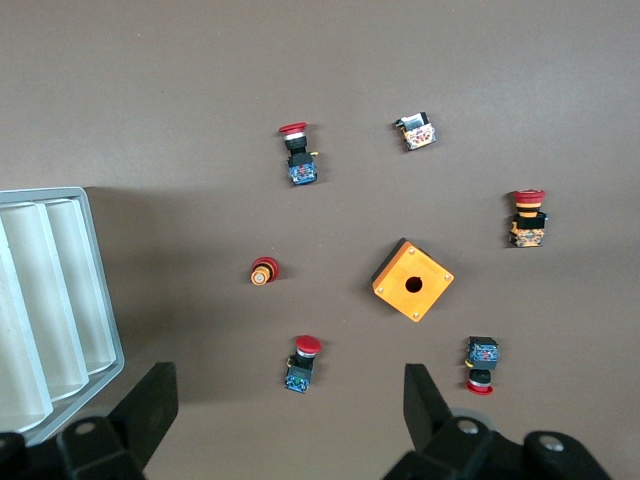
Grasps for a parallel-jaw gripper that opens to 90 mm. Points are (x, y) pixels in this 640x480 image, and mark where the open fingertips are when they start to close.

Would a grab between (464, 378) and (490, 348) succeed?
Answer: No

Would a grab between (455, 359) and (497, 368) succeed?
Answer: Yes

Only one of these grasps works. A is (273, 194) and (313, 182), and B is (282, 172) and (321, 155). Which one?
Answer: B

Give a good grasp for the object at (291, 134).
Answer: [[281, 158], [319, 149]]

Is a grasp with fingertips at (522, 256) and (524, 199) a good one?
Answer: No

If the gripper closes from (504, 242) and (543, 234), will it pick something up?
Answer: Yes

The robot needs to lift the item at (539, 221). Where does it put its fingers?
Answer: [[500, 220], [551, 215]]

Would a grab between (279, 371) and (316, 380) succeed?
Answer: Yes

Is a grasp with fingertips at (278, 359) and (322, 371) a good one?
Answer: Yes

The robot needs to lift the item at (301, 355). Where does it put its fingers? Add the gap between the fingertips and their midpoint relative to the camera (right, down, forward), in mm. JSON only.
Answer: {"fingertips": [[282, 355], [320, 366]], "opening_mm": 59, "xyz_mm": [-32, 176, 582]}

